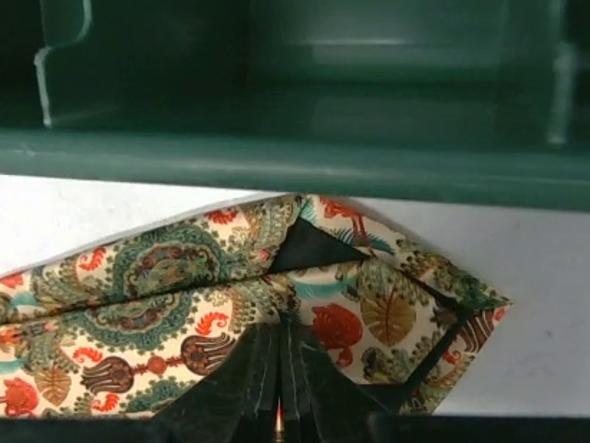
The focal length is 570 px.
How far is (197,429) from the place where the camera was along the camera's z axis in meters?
0.072

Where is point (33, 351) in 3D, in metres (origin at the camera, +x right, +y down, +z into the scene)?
(-0.081, 0.040, 0.171)

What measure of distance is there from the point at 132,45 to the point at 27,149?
0.091ft

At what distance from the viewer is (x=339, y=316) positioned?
142mm

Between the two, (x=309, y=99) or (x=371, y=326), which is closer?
(x=309, y=99)

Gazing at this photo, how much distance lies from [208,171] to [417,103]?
0.048 m

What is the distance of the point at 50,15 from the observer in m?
0.144

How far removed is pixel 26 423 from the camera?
31 millimetres

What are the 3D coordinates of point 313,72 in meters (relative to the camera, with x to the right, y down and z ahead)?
(0.004, -0.034, 0.132)

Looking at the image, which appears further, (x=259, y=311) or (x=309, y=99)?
(x=259, y=311)

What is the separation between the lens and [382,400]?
0.146m

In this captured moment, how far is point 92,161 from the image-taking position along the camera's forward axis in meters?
0.065

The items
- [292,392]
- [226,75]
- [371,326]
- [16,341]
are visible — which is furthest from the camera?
[16,341]

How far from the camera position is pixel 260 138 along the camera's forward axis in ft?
0.205

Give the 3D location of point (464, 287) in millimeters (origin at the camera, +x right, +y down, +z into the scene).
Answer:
(41, 16, 138)

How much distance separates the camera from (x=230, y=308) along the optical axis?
0.149 m

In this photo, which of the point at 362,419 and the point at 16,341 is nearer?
the point at 362,419

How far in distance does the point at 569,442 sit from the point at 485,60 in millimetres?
106

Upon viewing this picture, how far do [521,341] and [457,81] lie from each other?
2.60 inches

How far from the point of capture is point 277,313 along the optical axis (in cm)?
14.5

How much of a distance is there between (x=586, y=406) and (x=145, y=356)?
0.117 m

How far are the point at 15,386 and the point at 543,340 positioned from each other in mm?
157

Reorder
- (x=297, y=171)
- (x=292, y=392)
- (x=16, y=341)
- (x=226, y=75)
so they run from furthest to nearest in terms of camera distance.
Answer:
(x=16, y=341) > (x=226, y=75) > (x=292, y=392) > (x=297, y=171)
